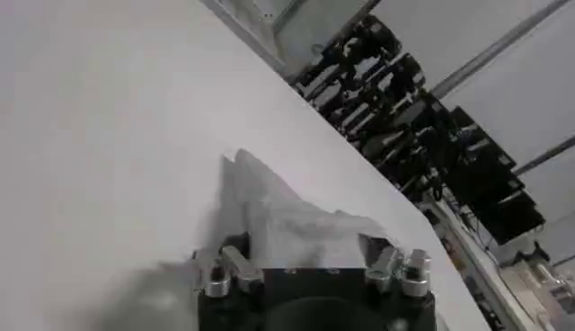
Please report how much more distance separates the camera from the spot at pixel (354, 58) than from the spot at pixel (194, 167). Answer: around 89.7 cm
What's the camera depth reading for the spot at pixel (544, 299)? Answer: around 141.6 cm
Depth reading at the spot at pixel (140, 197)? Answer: around 17.8 cm
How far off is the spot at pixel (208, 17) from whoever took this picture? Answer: around 48.3 cm
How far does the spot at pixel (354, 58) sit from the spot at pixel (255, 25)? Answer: around 38.8 cm
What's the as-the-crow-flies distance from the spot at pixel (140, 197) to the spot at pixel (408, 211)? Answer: around 69.2 cm
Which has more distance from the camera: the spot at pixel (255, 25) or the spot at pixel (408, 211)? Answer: the spot at pixel (255, 25)
